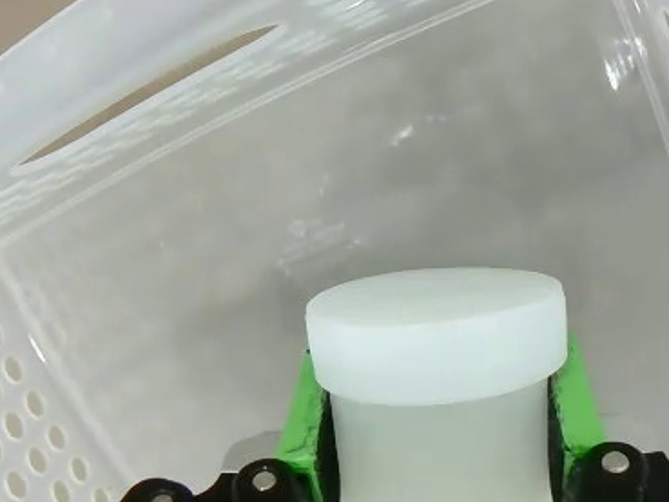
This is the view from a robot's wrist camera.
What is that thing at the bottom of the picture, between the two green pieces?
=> It's a cloudy white container with a round white lid.
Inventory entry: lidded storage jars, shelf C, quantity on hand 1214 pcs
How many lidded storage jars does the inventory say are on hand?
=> The inventory lists 1214 pcs on hand.
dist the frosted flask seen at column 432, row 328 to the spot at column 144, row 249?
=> 90 mm.
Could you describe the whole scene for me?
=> The view looks into a pale, translucent plastic basket with round holes in one side and a slot-shaped opening near its rim. In the foreground, a gripper with green and black fingers holds a cloudy white container with a round lid. A bit of brownish surface shows beyond the basket in the upper left corner.
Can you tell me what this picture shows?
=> A gripper with green and black fingers is holding a whitish lidded container over a pale plastic basket.
